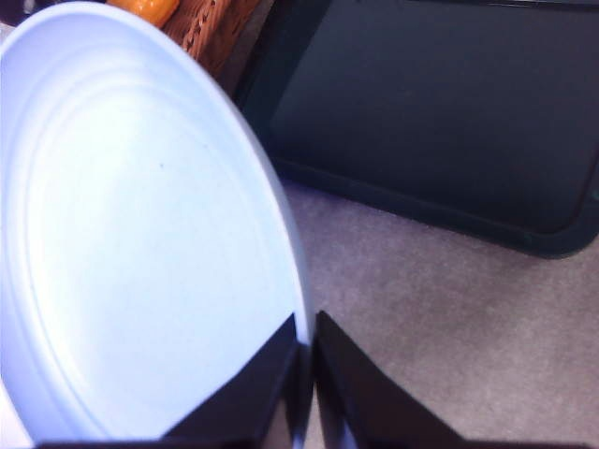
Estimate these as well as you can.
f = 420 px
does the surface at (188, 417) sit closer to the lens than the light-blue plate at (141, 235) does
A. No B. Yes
B
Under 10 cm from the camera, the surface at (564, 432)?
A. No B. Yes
A
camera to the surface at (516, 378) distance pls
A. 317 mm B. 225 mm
B
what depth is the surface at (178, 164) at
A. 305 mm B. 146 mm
B
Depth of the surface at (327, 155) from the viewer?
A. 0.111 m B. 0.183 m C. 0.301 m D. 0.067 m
C
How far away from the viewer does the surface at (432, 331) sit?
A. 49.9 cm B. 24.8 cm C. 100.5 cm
B
